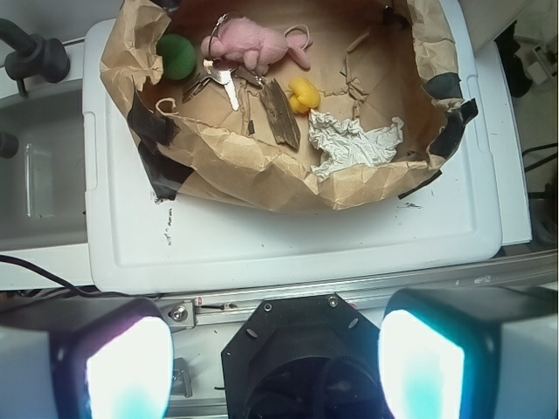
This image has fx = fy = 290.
What is the depth value of the green ball?
Around 267 mm.
Can you see the white paper? Reply YES or NO.
YES.
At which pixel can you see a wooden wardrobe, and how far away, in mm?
This photo doesn't show any wooden wardrobe.
